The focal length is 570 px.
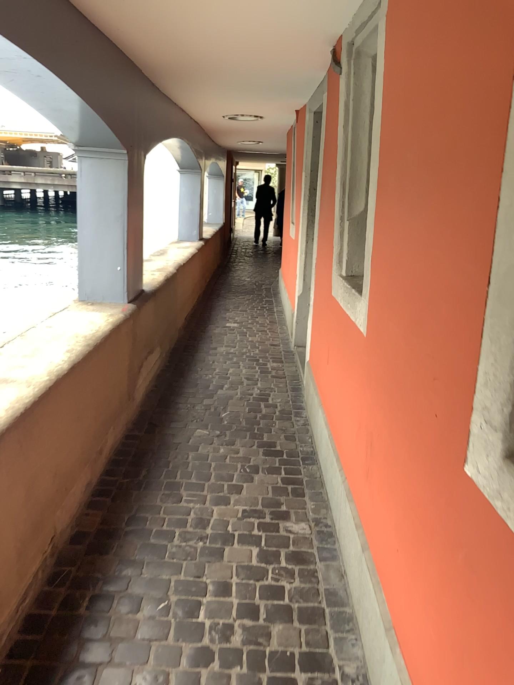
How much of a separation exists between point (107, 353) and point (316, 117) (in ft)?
8.37

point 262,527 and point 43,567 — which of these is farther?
point 262,527

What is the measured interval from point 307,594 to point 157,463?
1.12 metres

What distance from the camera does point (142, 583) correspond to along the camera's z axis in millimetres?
2002

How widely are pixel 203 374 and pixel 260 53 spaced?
86.0 inches

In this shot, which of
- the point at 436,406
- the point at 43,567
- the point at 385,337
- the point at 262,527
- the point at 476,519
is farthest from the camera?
the point at 262,527

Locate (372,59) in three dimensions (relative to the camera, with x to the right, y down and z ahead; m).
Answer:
(0.43, -1.03, 2.13)

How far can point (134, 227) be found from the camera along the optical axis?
140 inches

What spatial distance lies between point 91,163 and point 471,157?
257 cm

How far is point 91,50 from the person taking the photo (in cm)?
239

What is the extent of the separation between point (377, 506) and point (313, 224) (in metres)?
2.98

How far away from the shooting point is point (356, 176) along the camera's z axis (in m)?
2.46

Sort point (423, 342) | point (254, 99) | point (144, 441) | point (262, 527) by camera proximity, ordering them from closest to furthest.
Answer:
point (423, 342), point (262, 527), point (144, 441), point (254, 99)

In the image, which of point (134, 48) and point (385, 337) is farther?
point (134, 48)

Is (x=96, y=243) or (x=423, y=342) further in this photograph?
(x=96, y=243)

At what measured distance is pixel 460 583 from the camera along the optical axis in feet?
3.42

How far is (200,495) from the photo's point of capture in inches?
101

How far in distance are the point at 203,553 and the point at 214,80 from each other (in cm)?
283

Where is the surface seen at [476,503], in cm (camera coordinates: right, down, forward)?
(38, 29, 99)

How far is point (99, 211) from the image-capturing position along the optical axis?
3271 millimetres

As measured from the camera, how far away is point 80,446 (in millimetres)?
2451

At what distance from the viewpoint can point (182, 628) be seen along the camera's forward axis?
5.93ft

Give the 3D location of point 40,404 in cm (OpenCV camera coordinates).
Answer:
(-74, 24, 195)
